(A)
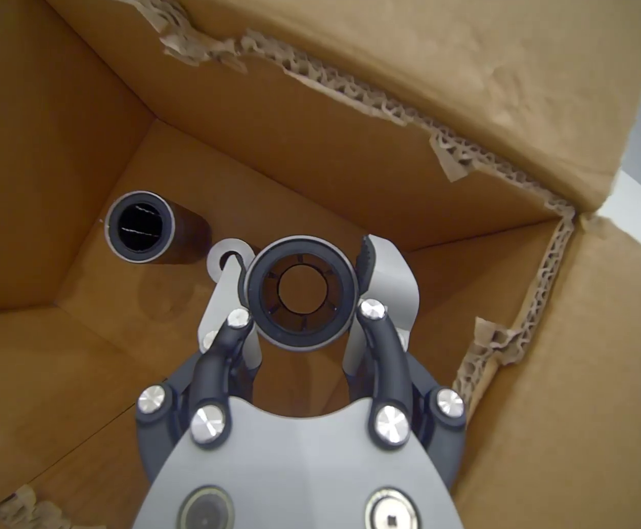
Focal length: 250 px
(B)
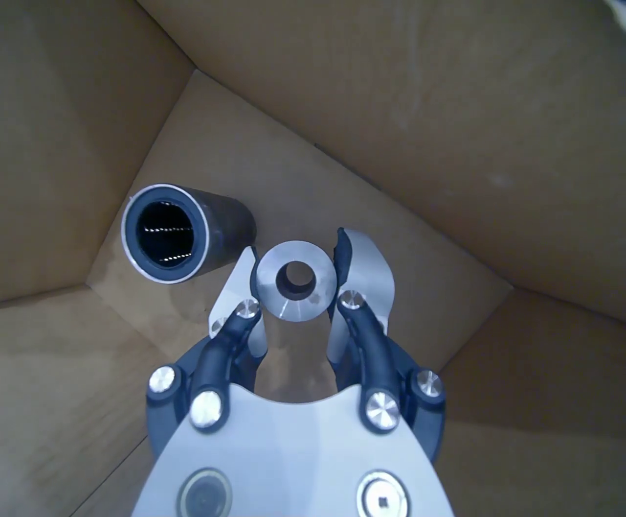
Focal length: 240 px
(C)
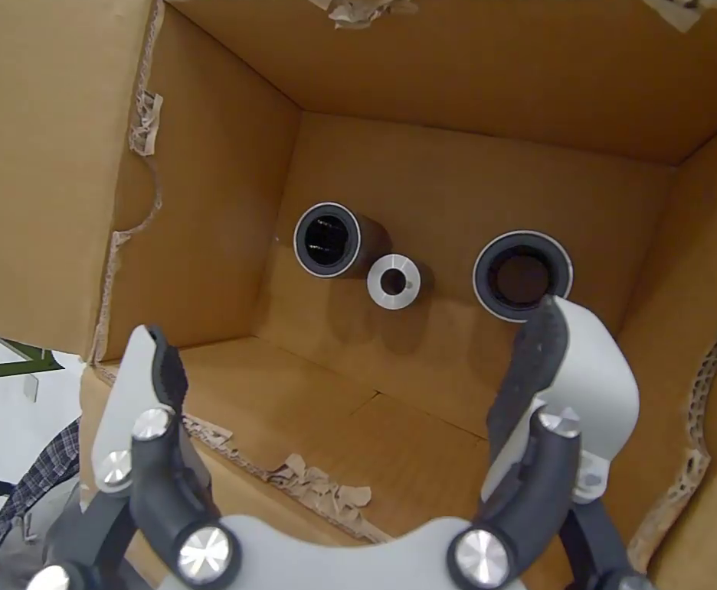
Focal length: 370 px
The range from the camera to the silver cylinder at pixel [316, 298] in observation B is four inches.
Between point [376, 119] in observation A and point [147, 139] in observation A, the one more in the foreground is point [376, 119] in observation A.
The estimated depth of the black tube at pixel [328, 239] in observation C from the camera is eleven inches.
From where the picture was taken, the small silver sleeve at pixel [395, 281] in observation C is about ten inches away.
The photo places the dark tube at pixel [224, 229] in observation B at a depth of five inches.
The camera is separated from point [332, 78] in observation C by ten inches.
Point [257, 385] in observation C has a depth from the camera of ten inches.
